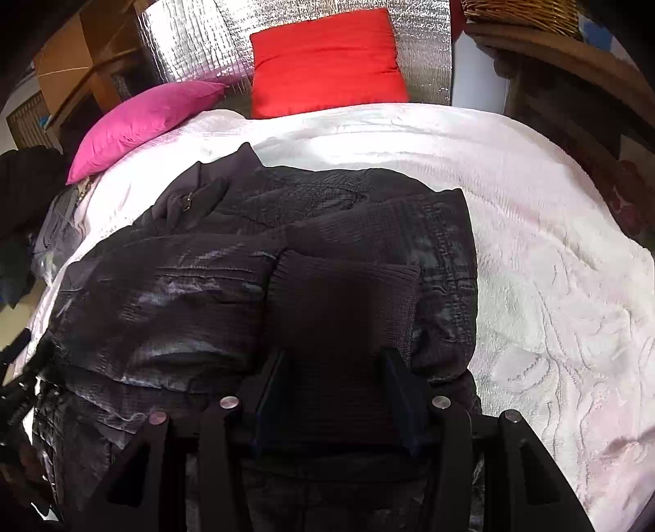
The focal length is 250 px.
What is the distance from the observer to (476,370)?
12.5 centimetres

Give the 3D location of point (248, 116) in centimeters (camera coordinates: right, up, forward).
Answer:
(-21.4, 43.8, 51.1)

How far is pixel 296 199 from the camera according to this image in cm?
20.4

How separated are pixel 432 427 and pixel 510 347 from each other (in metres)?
0.103

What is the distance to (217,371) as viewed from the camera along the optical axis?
112mm

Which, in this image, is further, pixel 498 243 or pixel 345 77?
pixel 345 77

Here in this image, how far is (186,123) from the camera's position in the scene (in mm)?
386

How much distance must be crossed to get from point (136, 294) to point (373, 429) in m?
0.177

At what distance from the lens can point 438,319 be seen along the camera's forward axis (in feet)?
0.385

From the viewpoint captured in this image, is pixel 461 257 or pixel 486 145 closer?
pixel 461 257

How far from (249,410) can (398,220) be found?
4.91 inches

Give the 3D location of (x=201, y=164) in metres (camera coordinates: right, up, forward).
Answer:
(-0.193, 0.182, 0.306)

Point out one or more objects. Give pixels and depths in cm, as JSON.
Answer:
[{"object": "ribbed sleeve cuff", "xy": [344, 295], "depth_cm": 12.6}]

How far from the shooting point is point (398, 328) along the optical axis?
0.380 ft

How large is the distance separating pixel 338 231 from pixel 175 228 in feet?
0.634

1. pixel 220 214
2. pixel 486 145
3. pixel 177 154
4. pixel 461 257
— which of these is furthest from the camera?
pixel 177 154

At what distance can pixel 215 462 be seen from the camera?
47mm

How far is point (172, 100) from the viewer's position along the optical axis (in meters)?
0.328
